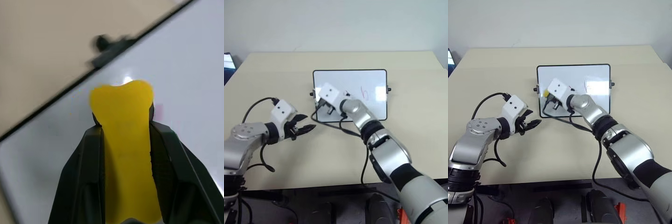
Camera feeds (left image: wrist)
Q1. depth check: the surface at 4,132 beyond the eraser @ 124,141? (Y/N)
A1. Y

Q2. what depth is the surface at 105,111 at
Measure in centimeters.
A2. about 9cm

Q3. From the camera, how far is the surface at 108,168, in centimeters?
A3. about 9cm

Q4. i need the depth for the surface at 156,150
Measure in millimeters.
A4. about 83mm

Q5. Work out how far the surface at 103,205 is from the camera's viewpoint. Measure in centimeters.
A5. about 7cm

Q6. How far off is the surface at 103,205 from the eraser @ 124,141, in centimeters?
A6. about 3cm

